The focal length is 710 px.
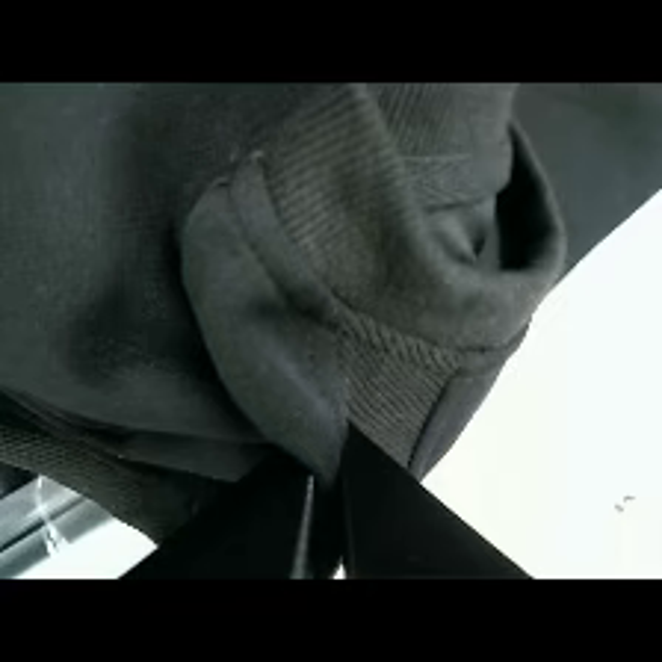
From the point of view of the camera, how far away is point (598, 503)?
31.2cm

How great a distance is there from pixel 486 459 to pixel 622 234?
105 millimetres

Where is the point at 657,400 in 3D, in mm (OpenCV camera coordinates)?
(153, 26, 312)

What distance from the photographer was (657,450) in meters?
0.319

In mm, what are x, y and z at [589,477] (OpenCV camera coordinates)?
(122, 59, 308)

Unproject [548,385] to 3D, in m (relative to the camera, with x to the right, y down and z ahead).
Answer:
(0.097, 0.018, 0.287)

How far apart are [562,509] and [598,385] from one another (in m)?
0.056

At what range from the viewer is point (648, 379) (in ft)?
1.011

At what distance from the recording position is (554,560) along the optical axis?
12.00 inches

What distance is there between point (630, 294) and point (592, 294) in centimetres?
2.0

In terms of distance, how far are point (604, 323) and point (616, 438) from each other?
0.054 m

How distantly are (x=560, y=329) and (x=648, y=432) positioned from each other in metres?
0.075

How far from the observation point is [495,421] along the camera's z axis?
0.922 ft

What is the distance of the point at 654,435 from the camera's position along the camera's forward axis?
1.037 feet

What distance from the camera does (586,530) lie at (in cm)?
31.0

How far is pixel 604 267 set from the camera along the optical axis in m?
0.284

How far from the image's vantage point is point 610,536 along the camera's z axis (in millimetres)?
310
